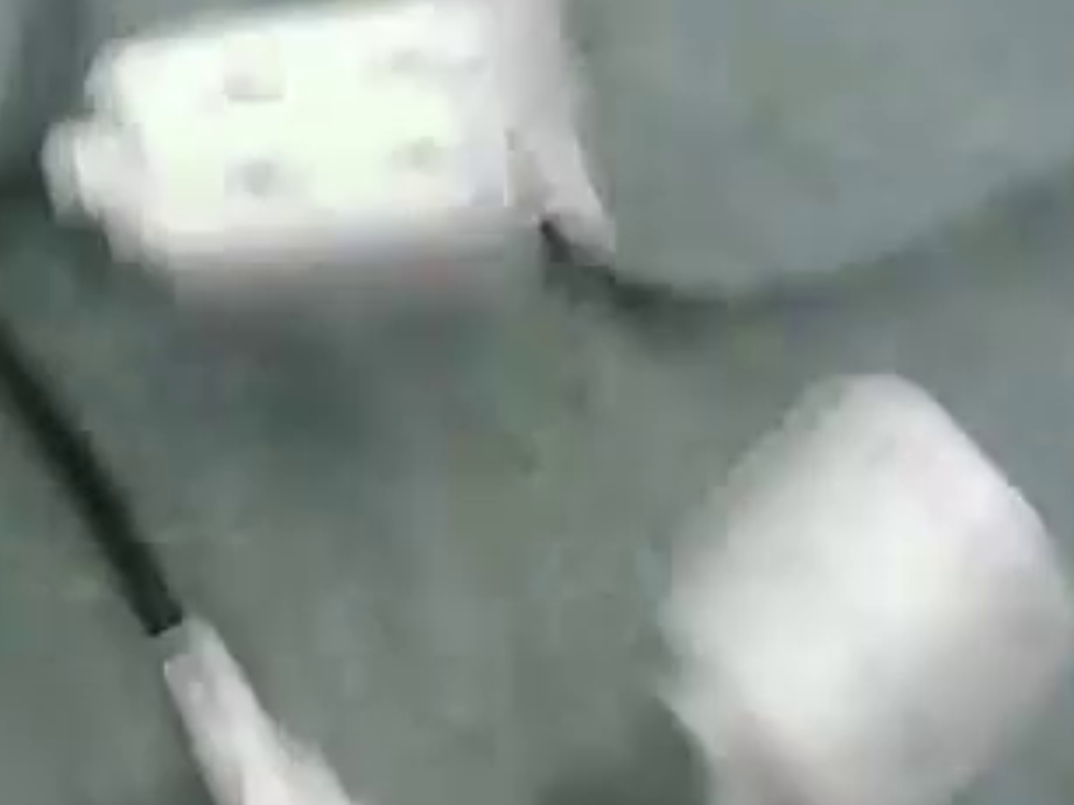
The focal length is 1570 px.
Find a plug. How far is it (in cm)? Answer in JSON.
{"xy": [372, 138], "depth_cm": 20.3}
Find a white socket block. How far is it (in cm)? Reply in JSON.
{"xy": [876, 614], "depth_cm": 21.5}
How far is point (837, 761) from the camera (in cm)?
23.5
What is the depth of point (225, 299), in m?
0.219
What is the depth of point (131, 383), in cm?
21.7
